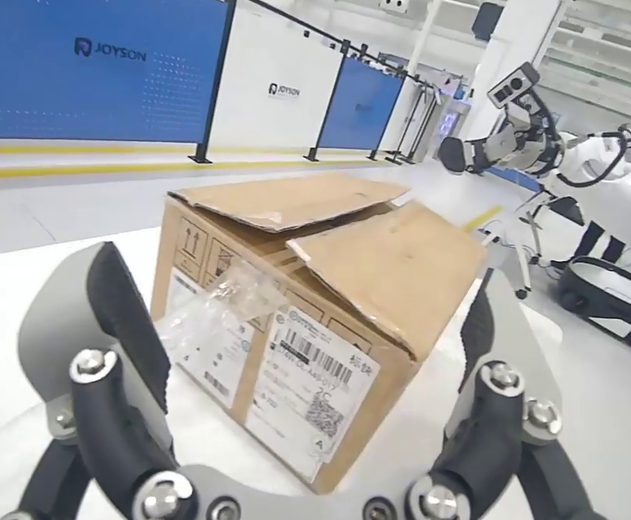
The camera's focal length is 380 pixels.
[request] Which is nearer in depth, the box at (309, 279) or the surface at (590, 283)?
[reply] box at (309, 279)
[request] Which one is farther, camera-wise: the surface at (354, 111) or the surface at (448, 58)?
[reply] surface at (448, 58)
[request] Range to the surface at (83, 73)? In feet, please. Leave out the unit.
[reply] 6.0
[request] need distance the surface at (295, 295) to the surface at (448, 58)
In feet, please. Leave out the unit.
[reply] 21.0
[request] Judging by depth only, is the surface at (210, 149) nearer to the viewer than the surface at (295, 295)? Reply YES or NO.
[reply] NO
[request] If I drew a straight line from the box at (309, 279) to the surface at (590, 283), how long would it be? In feet, please. Leave out the unit.
[reply] 9.2
[request] Checking: how far is the surface at (498, 44) from my camera right now? In feet, please. Leave out the unit.
[reply] 15.4
